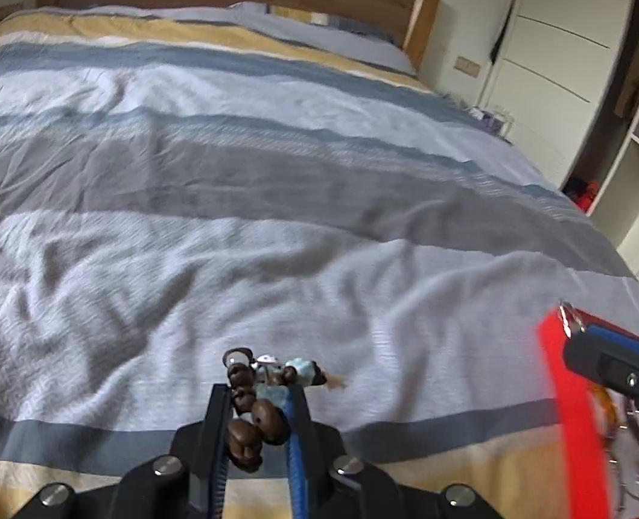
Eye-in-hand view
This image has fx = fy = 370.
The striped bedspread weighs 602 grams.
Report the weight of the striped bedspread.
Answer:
602 grams
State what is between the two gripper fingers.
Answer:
A cluster of brown beads is between the gripper fingers.
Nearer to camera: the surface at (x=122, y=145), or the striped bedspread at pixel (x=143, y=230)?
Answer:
the striped bedspread at pixel (x=143, y=230)
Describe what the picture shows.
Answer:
A two-fingered gripper holds a bunch of brown beads over a bed with a grey, white, blue and yellow striped cover, with a red strap and metal clip at the right.
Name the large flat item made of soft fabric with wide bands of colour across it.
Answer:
a striped bedspread
